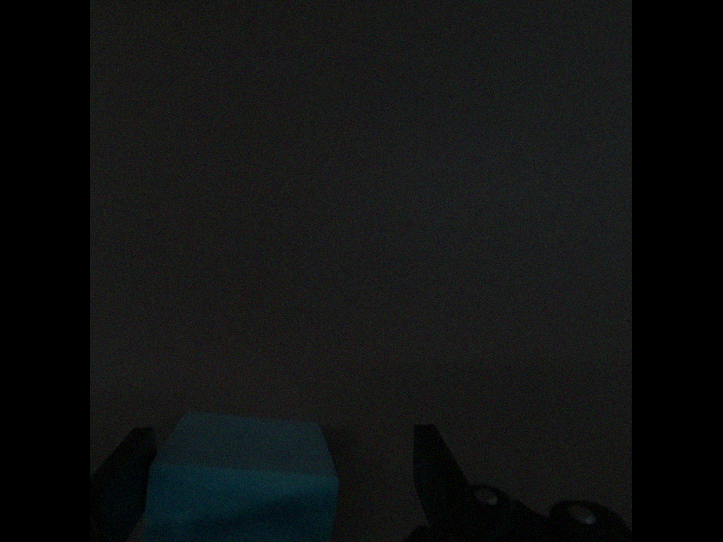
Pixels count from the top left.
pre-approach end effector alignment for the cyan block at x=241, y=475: 0.5 inches left; 0.1 inches down
